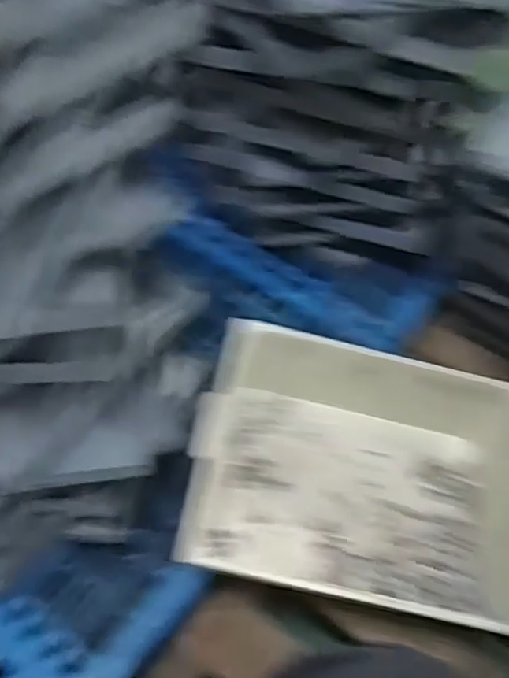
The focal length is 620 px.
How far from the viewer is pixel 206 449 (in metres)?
0.651

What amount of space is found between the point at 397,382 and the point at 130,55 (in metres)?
0.480

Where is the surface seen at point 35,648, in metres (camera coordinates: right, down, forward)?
(-0.223, 0.316, 0.637)

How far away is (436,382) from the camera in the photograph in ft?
2.434

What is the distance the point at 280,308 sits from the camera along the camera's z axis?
92.8 cm

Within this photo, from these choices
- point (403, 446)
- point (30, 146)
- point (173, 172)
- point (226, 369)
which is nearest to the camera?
point (30, 146)

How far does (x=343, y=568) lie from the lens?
0.684 m

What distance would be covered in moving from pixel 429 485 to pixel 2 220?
58.5cm

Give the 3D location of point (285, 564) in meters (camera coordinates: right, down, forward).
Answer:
(0.035, 0.249, 0.682)

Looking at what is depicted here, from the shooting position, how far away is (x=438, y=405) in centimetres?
74.9

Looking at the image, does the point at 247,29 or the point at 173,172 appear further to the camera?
the point at 173,172

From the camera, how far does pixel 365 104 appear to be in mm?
765

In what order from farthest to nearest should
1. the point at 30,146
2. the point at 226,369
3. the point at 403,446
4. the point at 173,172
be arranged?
the point at 173,172, the point at 403,446, the point at 226,369, the point at 30,146

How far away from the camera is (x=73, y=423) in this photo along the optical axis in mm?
559

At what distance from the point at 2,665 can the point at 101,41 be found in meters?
0.586

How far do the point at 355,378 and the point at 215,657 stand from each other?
35.9cm

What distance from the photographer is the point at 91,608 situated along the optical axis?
26.83 inches

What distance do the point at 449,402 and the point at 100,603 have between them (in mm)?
462

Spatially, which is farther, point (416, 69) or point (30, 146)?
point (416, 69)

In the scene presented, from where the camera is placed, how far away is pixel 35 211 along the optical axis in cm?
42.9

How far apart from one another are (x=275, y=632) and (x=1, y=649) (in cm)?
28.8

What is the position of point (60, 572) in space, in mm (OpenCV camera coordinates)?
(-210, 254, 677)

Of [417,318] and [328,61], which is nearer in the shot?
[328,61]
